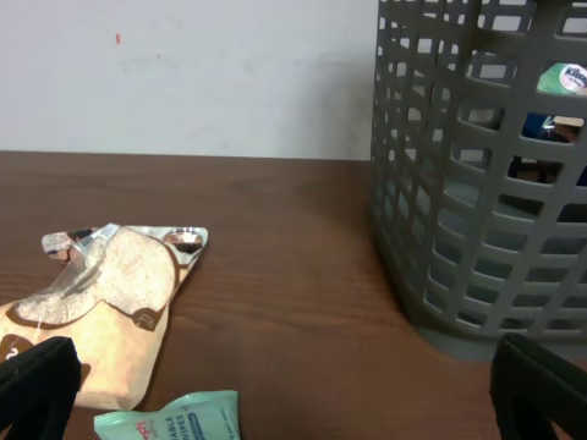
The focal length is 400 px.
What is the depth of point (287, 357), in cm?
30.1
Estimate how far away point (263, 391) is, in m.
0.276
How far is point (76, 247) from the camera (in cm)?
35.1
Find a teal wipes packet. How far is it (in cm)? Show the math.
Location: (171, 422)
Edges: (99, 414), (239, 414)
Apparent size = 239 - 99 = 140 px
Actual size ≈ 8.2 cm
Distance from the camera = focal length * actual size / apparent size = 400 * 8.2 / 140 = 23.4 cm
